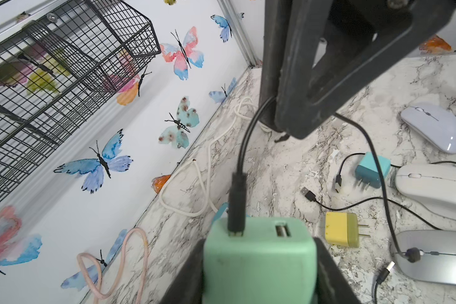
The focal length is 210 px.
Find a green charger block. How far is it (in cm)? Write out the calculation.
Pixel: (260, 268)
Endpoints: (203, 264), (317, 264)
Apparent size = 317 - 203 = 114 px
Physical size ~ 3.9 cm
Depth = focal length * physical size / apparent size = 210 * 3.9 / 114 = 7.2 cm
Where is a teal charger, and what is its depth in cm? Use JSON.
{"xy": [367, 173], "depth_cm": 35.6}
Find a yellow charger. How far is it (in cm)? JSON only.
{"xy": [342, 234], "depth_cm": 31.1}
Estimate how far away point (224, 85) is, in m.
0.765
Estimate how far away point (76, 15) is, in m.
0.390
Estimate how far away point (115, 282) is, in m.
0.412
